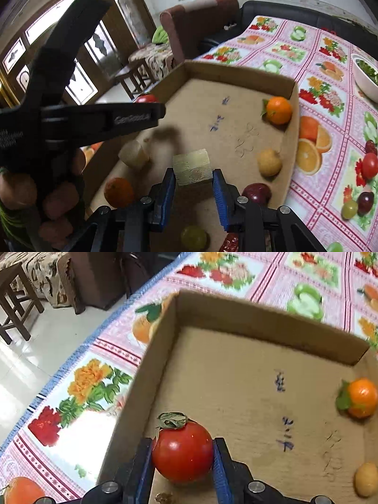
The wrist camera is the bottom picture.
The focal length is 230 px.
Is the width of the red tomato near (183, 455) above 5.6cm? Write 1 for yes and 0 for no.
0
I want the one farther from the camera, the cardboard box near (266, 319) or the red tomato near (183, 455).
The cardboard box.
